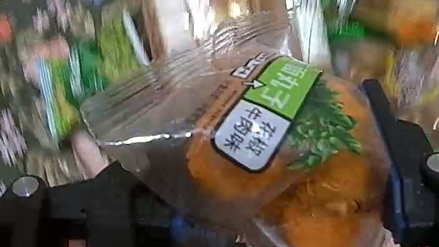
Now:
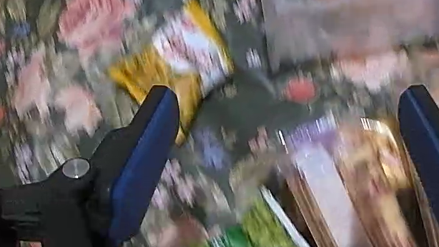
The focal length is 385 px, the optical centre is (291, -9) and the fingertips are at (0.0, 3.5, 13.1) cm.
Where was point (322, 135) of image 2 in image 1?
out of view
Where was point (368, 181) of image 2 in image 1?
out of view
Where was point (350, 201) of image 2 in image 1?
out of view
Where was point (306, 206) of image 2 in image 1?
[146, 2]
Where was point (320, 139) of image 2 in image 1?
out of view
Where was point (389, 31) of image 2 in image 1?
out of view
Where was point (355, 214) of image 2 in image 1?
[183, 7]
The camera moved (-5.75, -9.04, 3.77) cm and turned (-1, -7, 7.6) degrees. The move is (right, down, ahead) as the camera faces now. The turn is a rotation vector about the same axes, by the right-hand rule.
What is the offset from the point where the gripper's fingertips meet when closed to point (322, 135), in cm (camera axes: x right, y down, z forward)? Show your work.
Same point in image 1: out of view, so can't triangulate
Depth: about 17.3 cm
Right of the camera: about 1.5 cm
Down from the camera: about 6.8 cm
Offset = (right, down, depth) - fingertips = (1.5, 6.8, 17.3) - (0.0, 3.5, 13.1) = (1.5, 3.3, 4.2) cm
Between the fingers? no
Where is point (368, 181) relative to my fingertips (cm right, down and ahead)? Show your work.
Same point in image 1: out of view, so can't triangulate
Depth: about 16.2 cm
Right of the camera: about 3.6 cm
Down from the camera: about 8.8 cm
Offset = (right, down, depth) - fingertips = (3.6, 8.8, 16.2) - (0.0, 3.5, 13.1) = (3.6, 5.3, 3.1) cm
Between the fingers? no
